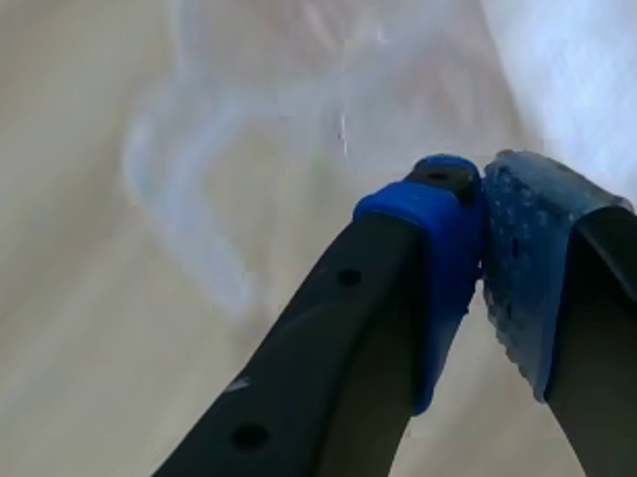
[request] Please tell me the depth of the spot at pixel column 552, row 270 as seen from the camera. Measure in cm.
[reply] 9.8
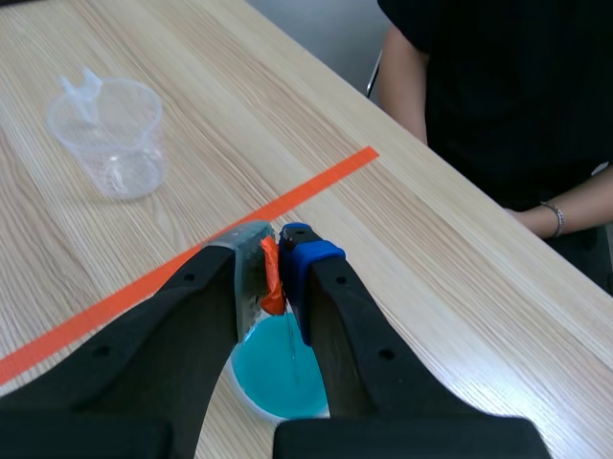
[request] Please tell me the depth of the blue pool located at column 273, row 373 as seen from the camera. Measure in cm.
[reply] 29.8
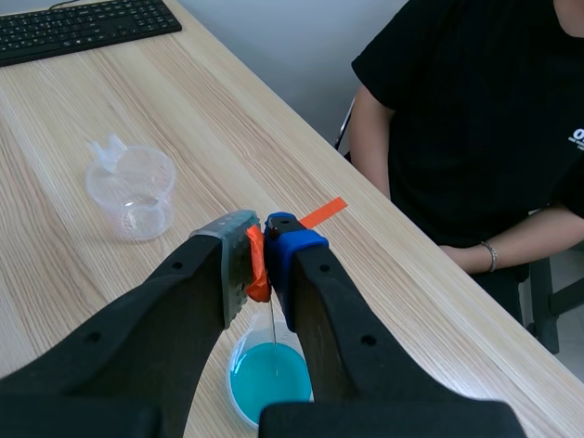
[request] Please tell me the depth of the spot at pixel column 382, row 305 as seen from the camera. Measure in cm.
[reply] 45.7
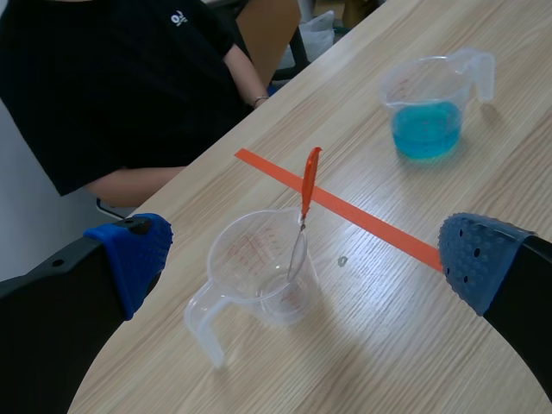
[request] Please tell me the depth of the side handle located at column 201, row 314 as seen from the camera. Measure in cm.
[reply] 29.1
